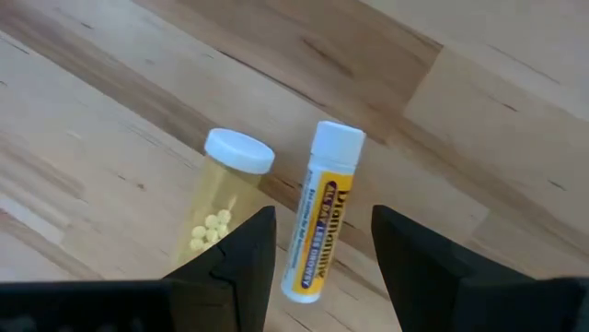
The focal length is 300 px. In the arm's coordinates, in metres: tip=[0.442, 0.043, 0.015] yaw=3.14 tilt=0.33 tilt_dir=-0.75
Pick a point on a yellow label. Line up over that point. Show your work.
Yellow label: pixel (321, 217)
Spot straight below the gripper: (330, 214)
Error right in the image ~ -0.003 m
Error up in the image ~ -0.001 m
Image right, in the arm's axes = (cos(yaw), sin(yaw)) = (cos(3.14), sin(3.14)) = (-1.000, 0.002)
Image up, in the arm's axes = (-sin(yaw), cos(yaw)) = (-0.002, -1.000)
Move = error right * image right + error up * image up = -0.003 * (-1.000, 0.002) + (-0.001) * (-0.002, -1.000) = (0.003, 0.001) m
New position = tip + move = (0.442, 0.043) + (0.003, 0.001) = (0.445, 0.044) m
Distance to move = sqrt(0.003**2 + 0.001**2) = 0.003 m
Lined up before the move (within 0.02 m)? 0.003 < 0.02, so yes
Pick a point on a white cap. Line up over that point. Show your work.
White cap: pixel (239, 150)
Spot straight below the gripper: (330, 214)
Error right in the image ~ -0.036 m
Error up in the image ~ 0.023 m
Image right, in the arm's axes = (cos(yaw), sin(yaw)) = (cos(3.14), sin(3.14)) = (-1.000, 0.002)
Image up, in the arm's axes = (-sin(yaw), cos(yaw)) = (-0.002, -1.000)
Move = error right * image right + error up * image up = -0.036 * (-1.000, 0.002) + 0.023 * (-0.002, -1.000) = (0.036, -0.023) m
New position = tip + move = (0.442, 0.043) + (0.036, -0.023) = (0.478, 0.020) m
Distance to move = sqrt(0.036**2 + (-0.023)**2) = 0.043 m
Lined up before the move (within 0.02 m)? 0.043 >= 0.02, so no
